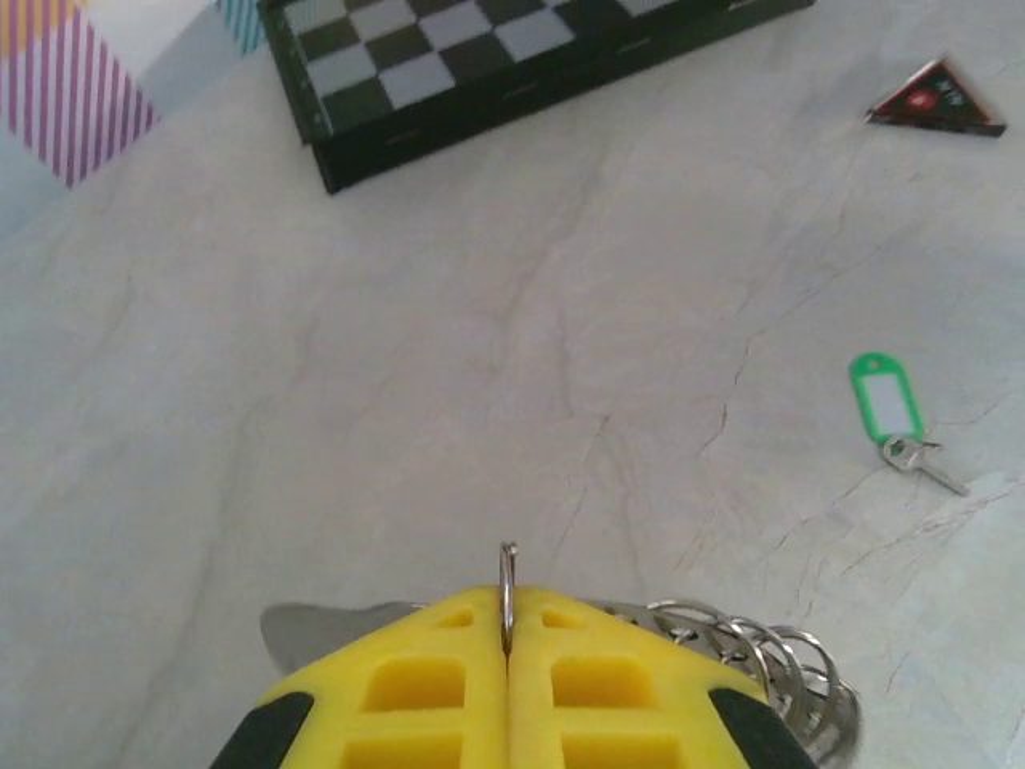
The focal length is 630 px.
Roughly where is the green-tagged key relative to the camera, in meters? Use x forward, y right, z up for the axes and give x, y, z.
(0.282, 0.173, -0.007)
